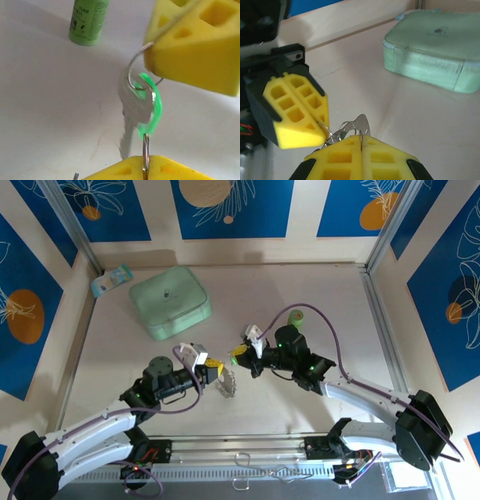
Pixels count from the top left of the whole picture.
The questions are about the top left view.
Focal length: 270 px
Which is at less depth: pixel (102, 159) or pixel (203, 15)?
Pixel (203, 15).
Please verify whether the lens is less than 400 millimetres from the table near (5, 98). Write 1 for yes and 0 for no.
1
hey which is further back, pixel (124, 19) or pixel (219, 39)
Pixel (124, 19).
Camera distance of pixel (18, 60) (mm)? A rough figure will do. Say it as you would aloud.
Three hundred seventy-three millimetres.
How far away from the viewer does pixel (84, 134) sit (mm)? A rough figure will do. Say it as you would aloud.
Three hundred twenty millimetres.
